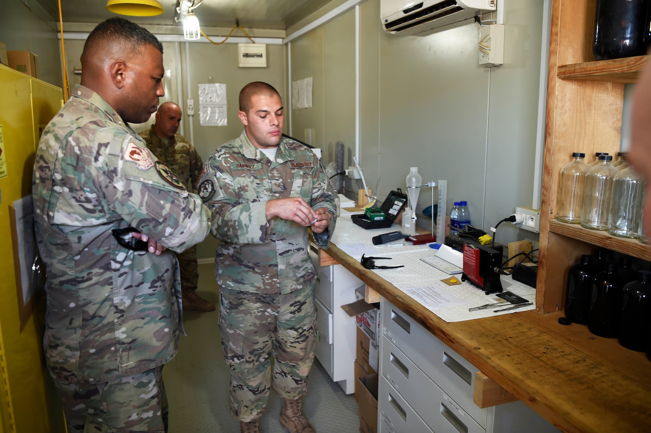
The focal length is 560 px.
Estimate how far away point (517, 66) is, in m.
2.43
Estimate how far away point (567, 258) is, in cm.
193.7
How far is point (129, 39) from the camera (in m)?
1.81
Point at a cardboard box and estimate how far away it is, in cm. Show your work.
Position in the image: (365, 316)
Edges: (354, 291), (379, 345)
Size in pixels = √((379 - 354)² + (345 - 291)²) = 60 px
Actual size ≈ 28.7 cm
Depth = focal length × actual size / size in pixels = 560 × 28.7 / 60 = 267.9 cm
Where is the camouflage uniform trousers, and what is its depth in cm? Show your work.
Position in the image: (262, 340)
Edges: (253, 419), (275, 293)
Size in pixels = √((275 - 253)² + (419 - 293)²) = 128 px
Actual size ≈ 57.5 cm
Depth = focal length × actual size / size in pixels = 560 × 57.5 / 128 = 251.6 cm
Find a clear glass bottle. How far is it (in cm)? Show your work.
Position in the image: (598, 194)
Edges: (591, 229), (605, 155)
Size in pixels = √((605 - 591)² + (229 - 155)²) = 75 px
Actual size ≈ 24.8 cm
Depth = focal length × actual size / size in pixels = 560 × 24.8 / 75 = 185.2 cm
